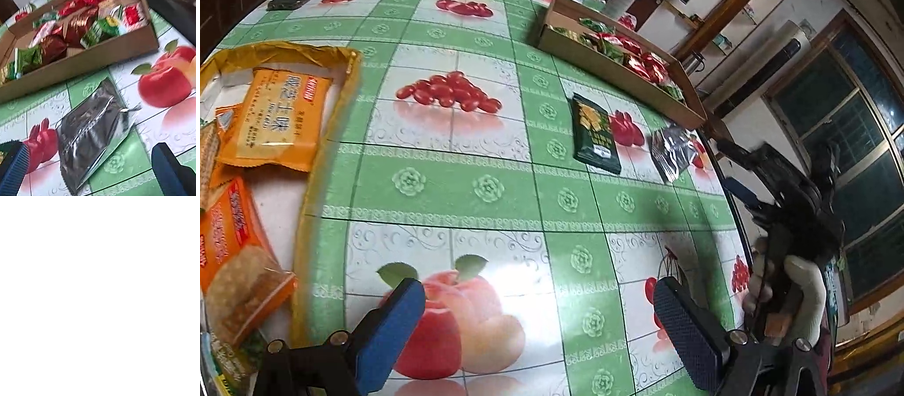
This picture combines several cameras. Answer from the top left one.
What size is the silver packet seen at [93, 132] along its longest edge (centimetres)?

9.1 cm

Give the depth of the cardboard box seen at [68, 67] relative to the camera. In centimetres, please.

25.4 cm

depth from camera for the silver packet seen at [93, 132]
In centimetres, please.

19.0 cm

